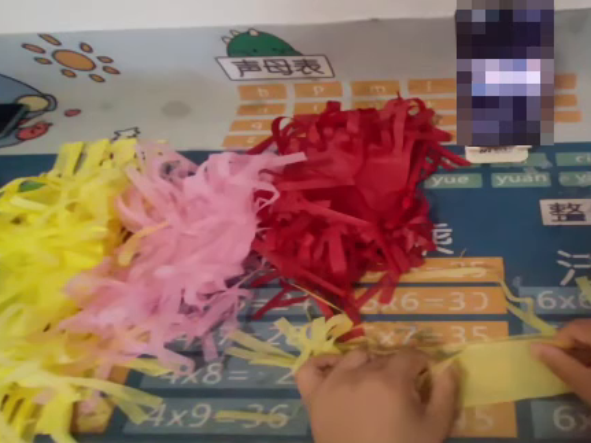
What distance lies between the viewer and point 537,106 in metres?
0.396

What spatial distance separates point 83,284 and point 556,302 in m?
0.381

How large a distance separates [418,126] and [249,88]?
0.248m

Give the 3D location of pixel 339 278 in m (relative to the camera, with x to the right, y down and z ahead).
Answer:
(0.037, 0.063, 0.365)

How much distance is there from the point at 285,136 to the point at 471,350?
0.353 m

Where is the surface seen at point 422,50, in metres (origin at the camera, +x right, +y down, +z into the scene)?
(0.139, -0.255, 0.471)

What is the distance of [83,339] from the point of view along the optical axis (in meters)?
0.420

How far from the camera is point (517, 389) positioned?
0.940ft

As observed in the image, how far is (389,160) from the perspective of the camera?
0.458 m

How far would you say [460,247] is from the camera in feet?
1.227

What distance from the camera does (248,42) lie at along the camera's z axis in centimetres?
52.1

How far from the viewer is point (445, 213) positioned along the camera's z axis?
0.406 m

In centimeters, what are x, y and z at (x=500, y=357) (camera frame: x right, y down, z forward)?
(15.4, 14.0, 30.2)

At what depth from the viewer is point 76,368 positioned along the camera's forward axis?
0.408 m

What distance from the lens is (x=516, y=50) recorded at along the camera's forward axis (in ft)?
1.103
